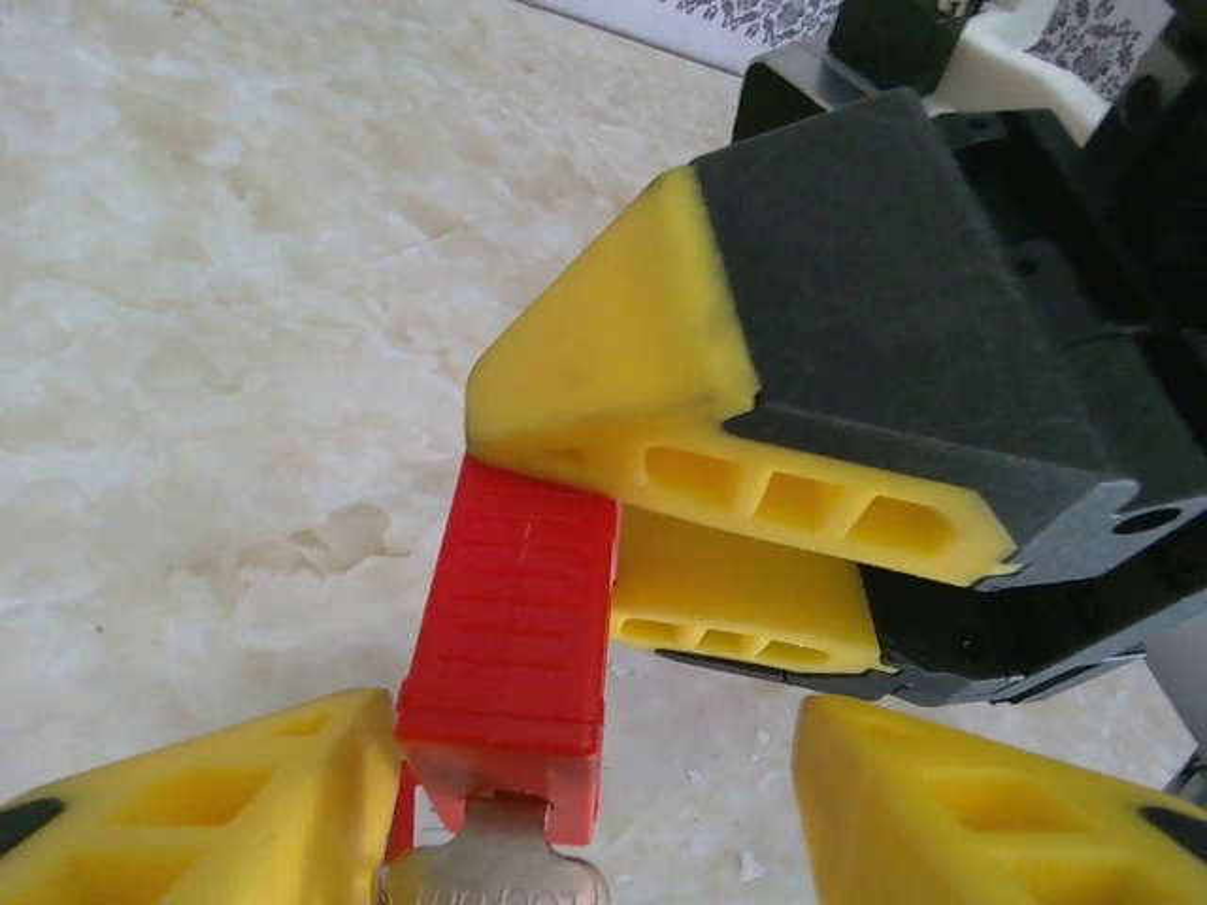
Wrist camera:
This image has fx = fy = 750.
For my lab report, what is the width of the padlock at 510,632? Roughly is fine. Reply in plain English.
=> roughly 2 centimetres
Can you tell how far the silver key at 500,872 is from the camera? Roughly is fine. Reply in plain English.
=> Somewhere near 8 centimetres.
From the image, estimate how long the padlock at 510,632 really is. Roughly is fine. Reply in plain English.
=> 3 centimetres or so.
